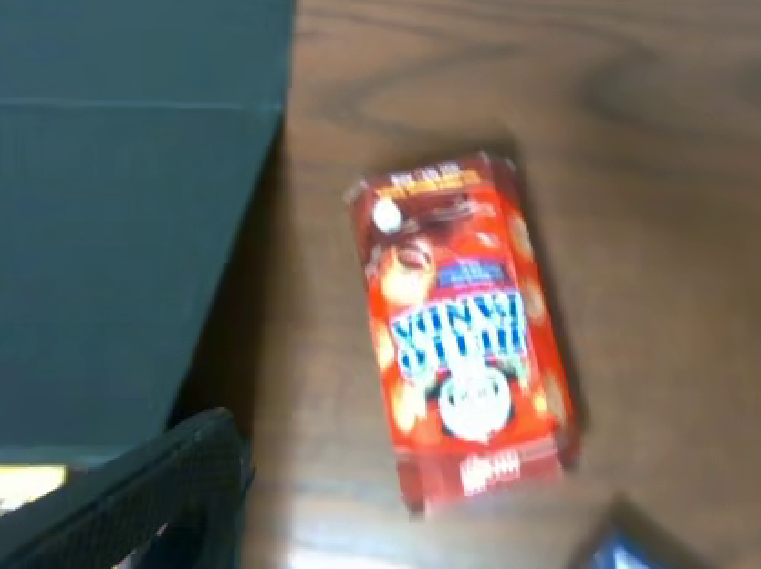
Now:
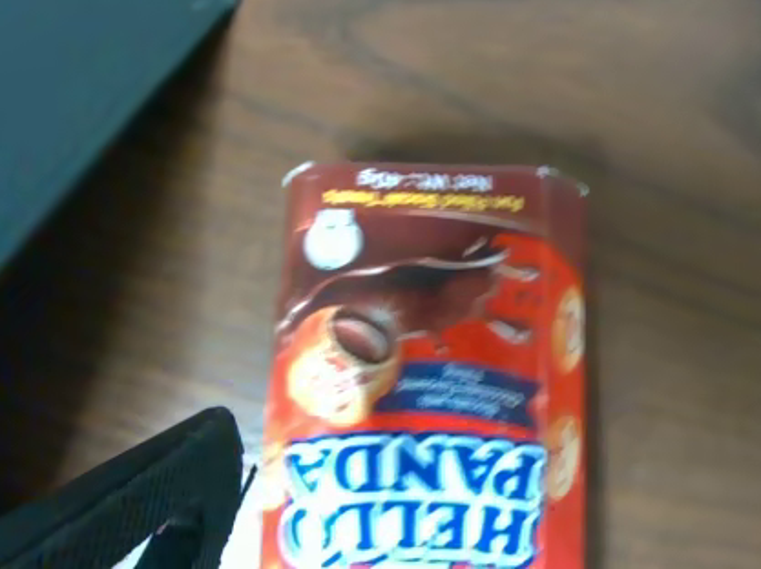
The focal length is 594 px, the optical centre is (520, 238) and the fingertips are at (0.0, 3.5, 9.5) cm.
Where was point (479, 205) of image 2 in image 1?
[455, 179]
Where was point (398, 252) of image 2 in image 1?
[421, 212]
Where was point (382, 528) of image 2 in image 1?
[448, 349]
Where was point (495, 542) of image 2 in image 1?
[507, 344]
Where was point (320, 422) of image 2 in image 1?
[403, 305]
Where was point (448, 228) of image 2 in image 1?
[442, 195]
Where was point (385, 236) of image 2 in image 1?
[412, 207]
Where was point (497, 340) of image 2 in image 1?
[481, 243]
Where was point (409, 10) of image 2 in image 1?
[385, 90]
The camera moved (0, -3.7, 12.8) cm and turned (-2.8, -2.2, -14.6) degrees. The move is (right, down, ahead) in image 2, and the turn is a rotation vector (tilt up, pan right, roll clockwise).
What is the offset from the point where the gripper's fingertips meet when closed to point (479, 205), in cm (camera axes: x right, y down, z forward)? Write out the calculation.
Same point in image 1: (455, 179)
Lens distortion: small
With the camera's turn undone = (455, 179) rotated by (2.8, 2.2, 14.6) degrees = (498, 138)
Disparity in y = 138 - 205 = -67 px
Pixels from centre = 138 - 238 = -100 px
Depth = (focal length * move down - pixels from centre * move ahead) / disparity = (594 * (-3.7) - (-100) * 12.8) / (-67) = (-2197.8 - (-1280)) / (-67) = -917.8 / (-67) = 13.7 cm
Right of the camera = (x - centre x) * depth / focal length = (479 - 520) * 13.7 / 594 = -0.9 cm
Down from the camera = (y - centre y) * depth / focal length = (205 - 238) * 13.7 / 594 = -0.8 cm
From the fingertips = (right, down, depth) - fingertips = (-0.9, -0.8, 13.7) - (0.0, 3.5, 9.5) = (-0.9, -4.3, 4.2) cm
Between the fingers? no
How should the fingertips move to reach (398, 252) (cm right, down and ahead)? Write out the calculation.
Same point in image 1: (421, 212)
Lens distortion: small
With the camera's turn undone = (421, 212) rotated by (2.8, 2.2, 14.6) degrees = (457, 162)
Disparity in y = 162 - 252 = -90 px
Pixels from centre = 162 - 238 = -76 px
Depth = (focal length * move down - pixels from centre * move ahead) / disparity = (594 * (-3.7) - (-76) * 12.8) / (-90) = (-2197.8 - (-972.8)) / (-90) = -1225 / (-90) = 13.6 cm
Right of the camera = (x - centre x) * depth / focal length = (398 - 520) * 13.6 / 594 = -2.8 cm
Down from the camera = (y - centre y) * depth / focal length = (252 - 238) * 13.6 / 594 = 0.3 cm
From the fingertips = (right, down, depth) - fingertips = (-2.8, 0.3, 13.6) - (0.0, 3.5, 9.5) = (-2.8, -3.2, 4.1) cm
Between the fingers? no
